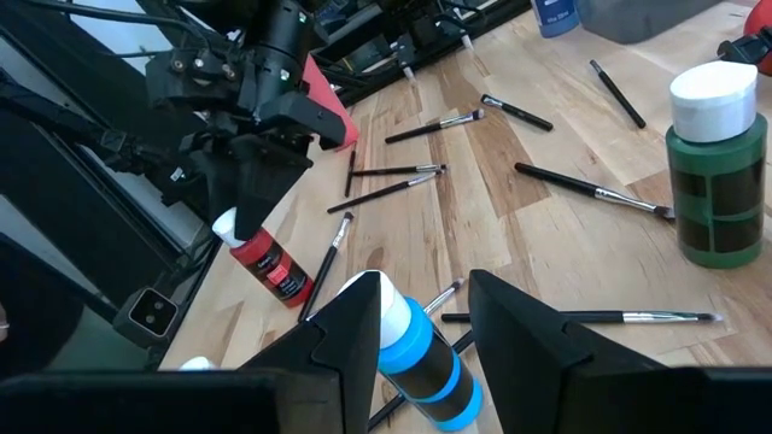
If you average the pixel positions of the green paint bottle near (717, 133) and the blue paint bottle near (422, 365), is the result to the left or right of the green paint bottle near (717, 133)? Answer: left
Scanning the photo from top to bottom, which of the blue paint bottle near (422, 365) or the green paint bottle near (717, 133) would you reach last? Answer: the blue paint bottle
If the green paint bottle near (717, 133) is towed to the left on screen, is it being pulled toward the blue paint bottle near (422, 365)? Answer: yes
